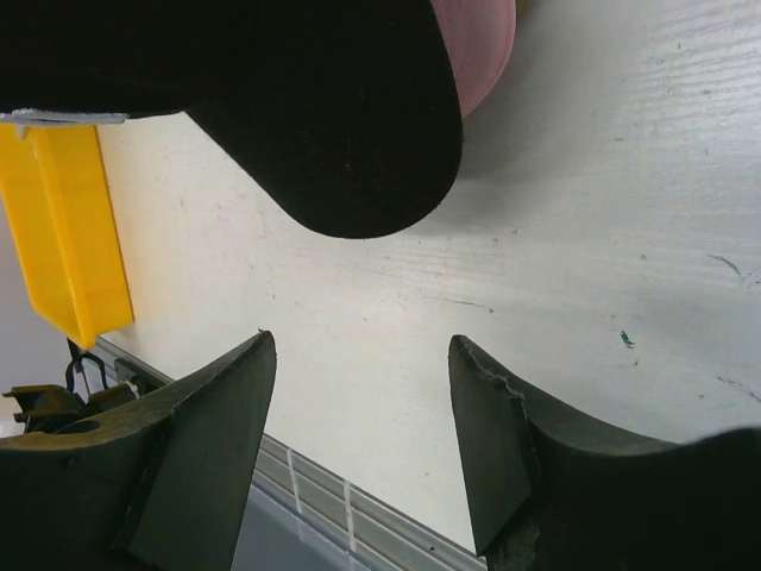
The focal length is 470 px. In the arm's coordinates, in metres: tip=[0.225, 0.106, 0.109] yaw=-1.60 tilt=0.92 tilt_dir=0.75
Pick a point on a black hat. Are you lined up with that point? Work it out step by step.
Black hat: pixel (328, 95)
Going straight down, the gripper lands at: (509, 285)
Offset right in the image ≈ -0.007 m
Offset up in the image ≈ 0.074 m
Image right, in the arm's axes = (cos(yaw), sin(yaw)) = (cos(-1.60), sin(-1.60)) = (-0.029, -1.000)
Image up, in the arm's axes = (-sin(yaw), cos(yaw)) = (1.000, -0.029)
Move = offset right × image right + offset up × image up = -0.007 × (-0.029, -1.000) + 0.074 × (1.000, -0.029) = (0.074, 0.005) m
Goal = tip + move = (0.225, 0.106) + (0.074, 0.005) = (0.299, 0.111) m
Length of the move = √(0.074² + 0.005²) = 0.074 m
Lined up (within 0.02 m)? 0.074 ≥ 0.02, so no
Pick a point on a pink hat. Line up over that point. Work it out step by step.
Pink hat: pixel (477, 26)
Going straight down, the gripper lands at: (509, 285)
Offset right in the image ≈ 0.008 m (as if seen from straight overhead; perspective puts the point's pixel left of the landing spot)
Offset up in the image ≈ 0.098 m
Image right, in the arm's axes = (cos(yaw), sin(yaw)) = (cos(-1.60), sin(-1.60)) = (-0.029, -1.000)
Image up, in the arm's axes = (-sin(yaw), cos(yaw)) = (1.000, -0.029)
Move = offset right × image right + offset up × image up = 0.008 × (-0.029, -1.000) + 0.098 × (1.000, -0.029) = (0.098, -0.011) m
Goal = tip + move = (0.225, 0.106) + (0.098, -0.011) = (0.323, 0.095) m
Length of the move = √(0.098² + (-0.011)²) = 0.099 m
Lined up to begin with (within 0.02 m)? 0.099 ≥ 0.02, so no
